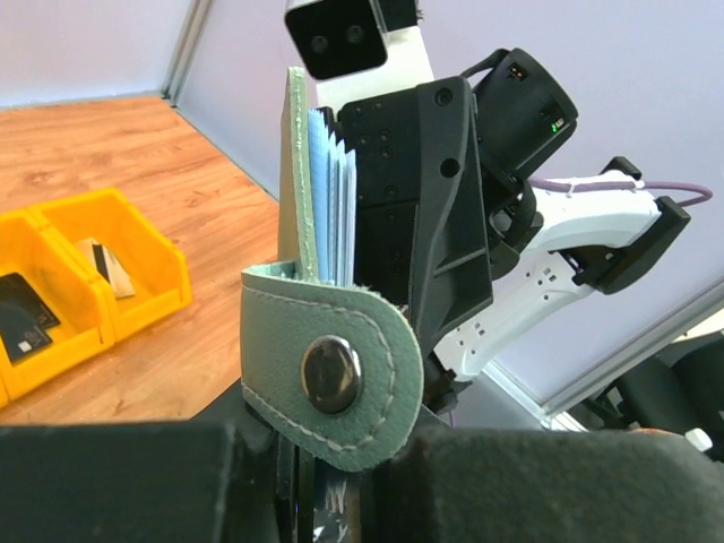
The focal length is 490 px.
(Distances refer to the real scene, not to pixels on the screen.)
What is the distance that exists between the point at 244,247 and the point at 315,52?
607 mm

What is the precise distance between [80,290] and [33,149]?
33.2 cm

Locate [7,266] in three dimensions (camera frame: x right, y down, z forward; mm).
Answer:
(-416, -6, 542)

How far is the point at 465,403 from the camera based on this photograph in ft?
2.797

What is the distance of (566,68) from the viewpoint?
2.431ft

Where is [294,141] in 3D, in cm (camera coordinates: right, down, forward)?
(-1.4, -2.7, 10.0)

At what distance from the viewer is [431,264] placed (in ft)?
0.592

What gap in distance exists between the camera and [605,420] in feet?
8.044

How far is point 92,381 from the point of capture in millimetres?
515

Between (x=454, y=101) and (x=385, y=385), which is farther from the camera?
(x=454, y=101)

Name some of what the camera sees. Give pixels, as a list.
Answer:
- yellow tray (147, 299)

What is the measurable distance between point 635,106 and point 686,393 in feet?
7.143

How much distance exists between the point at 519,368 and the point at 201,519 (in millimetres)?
985

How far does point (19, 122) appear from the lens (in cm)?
71.8

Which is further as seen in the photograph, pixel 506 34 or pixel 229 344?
pixel 506 34

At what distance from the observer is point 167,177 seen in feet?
2.702

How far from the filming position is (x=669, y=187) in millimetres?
737

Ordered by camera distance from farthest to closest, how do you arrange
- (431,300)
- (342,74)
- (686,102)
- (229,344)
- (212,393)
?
(686,102), (229,344), (212,393), (342,74), (431,300)
